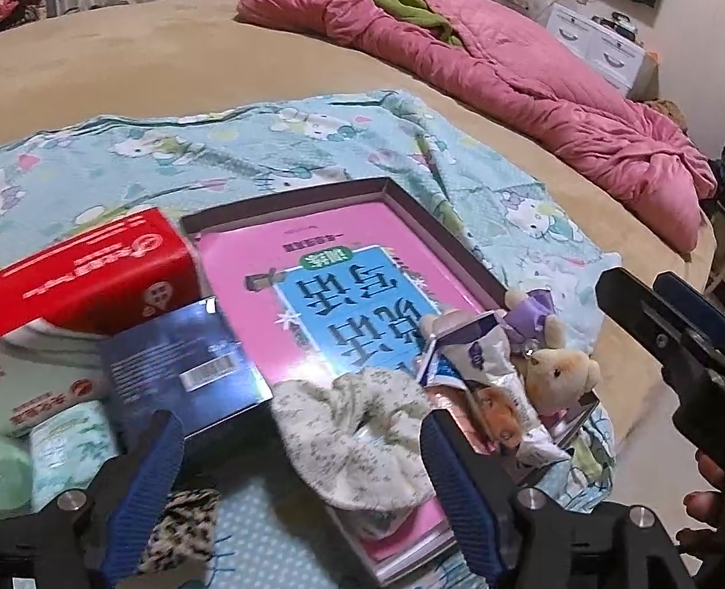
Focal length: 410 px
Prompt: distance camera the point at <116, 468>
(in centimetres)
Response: 7.6 cm

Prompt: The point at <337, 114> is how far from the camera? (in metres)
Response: 0.592 m

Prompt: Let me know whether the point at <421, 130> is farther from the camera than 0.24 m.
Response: yes

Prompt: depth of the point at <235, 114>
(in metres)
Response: 0.526 m

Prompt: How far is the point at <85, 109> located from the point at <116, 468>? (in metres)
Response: 0.626 m

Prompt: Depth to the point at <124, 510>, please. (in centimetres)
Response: 6.6 cm

